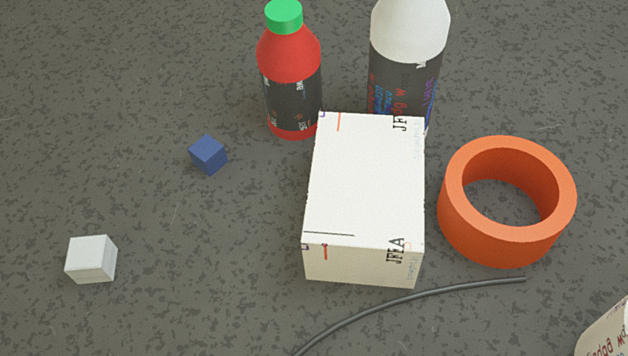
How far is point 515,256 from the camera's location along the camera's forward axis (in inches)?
16.31

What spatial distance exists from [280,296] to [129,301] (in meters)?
0.124

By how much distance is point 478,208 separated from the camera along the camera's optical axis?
0.467 m

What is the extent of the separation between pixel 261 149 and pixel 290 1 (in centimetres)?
14.8

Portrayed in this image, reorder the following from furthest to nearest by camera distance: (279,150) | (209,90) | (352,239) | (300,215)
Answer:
(209,90), (279,150), (300,215), (352,239)

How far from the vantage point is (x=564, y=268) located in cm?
43.2

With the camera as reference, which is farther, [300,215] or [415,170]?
[300,215]

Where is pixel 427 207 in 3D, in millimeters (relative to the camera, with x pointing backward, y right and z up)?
(-470, 101, -26)

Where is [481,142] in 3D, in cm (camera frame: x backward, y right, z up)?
(-44.7, 14.2, 3.0)

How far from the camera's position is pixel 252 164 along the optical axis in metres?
0.505

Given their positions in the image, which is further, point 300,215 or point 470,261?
point 300,215

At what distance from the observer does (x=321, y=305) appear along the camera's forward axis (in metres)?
0.424

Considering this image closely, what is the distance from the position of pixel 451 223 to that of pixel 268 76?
0.647ft

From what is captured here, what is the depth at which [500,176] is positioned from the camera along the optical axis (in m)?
0.478

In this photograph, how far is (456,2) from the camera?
623mm

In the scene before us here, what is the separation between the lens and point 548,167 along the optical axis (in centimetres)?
43.0

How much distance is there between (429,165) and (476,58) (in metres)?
0.155
